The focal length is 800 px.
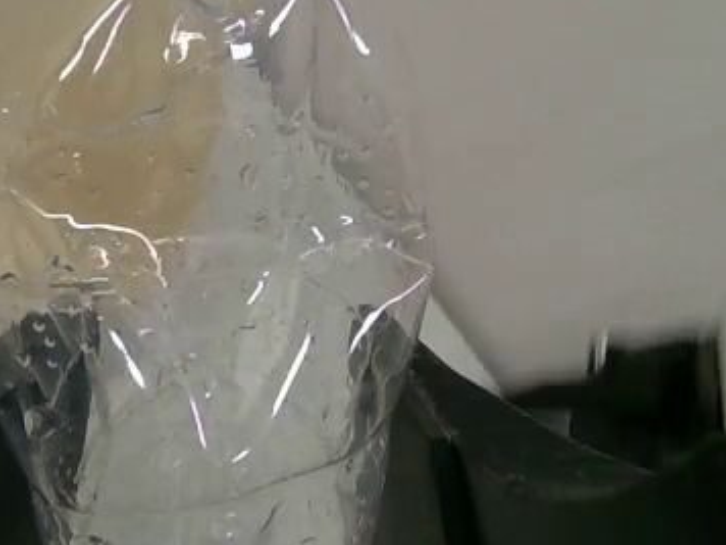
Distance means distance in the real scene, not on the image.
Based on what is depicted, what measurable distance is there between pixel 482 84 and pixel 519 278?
0.571 feet

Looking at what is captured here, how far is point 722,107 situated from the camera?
58.5 centimetres

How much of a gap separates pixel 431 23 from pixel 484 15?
5.0 centimetres

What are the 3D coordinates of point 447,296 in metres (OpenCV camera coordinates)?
(0.079, 0.023, 0.790)

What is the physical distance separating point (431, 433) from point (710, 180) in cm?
57.9

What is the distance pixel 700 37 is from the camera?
0.576 m

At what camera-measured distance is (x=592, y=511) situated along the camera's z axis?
1.91 inches

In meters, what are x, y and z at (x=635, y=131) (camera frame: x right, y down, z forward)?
(0.202, -0.106, 0.627)

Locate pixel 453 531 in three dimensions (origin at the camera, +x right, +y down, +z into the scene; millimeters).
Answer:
(8, 24, 78)

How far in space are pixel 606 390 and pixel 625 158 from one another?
1.174 ft

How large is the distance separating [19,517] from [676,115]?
589mm

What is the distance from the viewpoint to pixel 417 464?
95 millimetres

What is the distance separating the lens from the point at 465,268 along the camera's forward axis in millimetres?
765

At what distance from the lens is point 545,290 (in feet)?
2.378

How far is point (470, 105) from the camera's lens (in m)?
0.699

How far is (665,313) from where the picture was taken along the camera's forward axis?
2.195ft

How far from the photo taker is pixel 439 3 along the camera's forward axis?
68.0 cm
